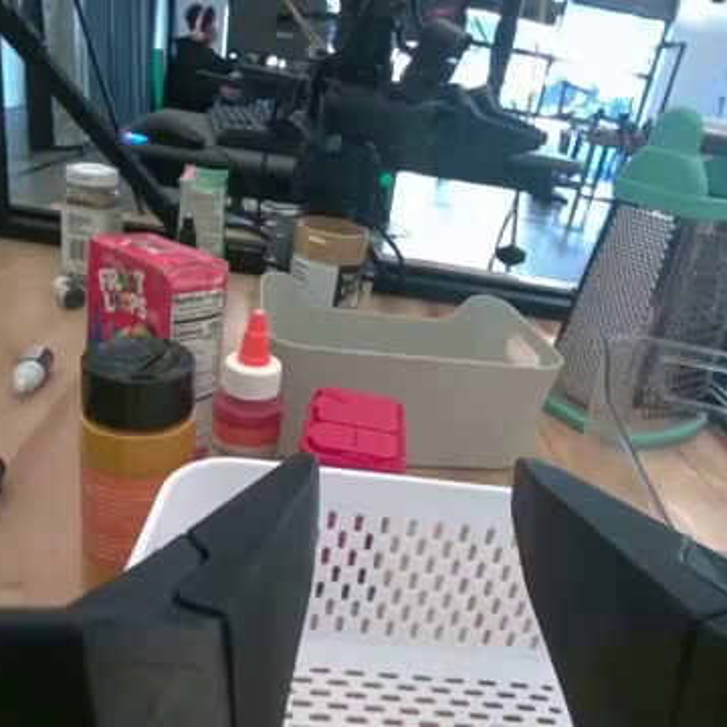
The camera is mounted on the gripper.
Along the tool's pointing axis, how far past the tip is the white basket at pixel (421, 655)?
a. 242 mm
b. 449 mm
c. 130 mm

c. 130 mm

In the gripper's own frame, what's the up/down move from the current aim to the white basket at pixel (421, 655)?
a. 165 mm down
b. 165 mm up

a. 165 mm down

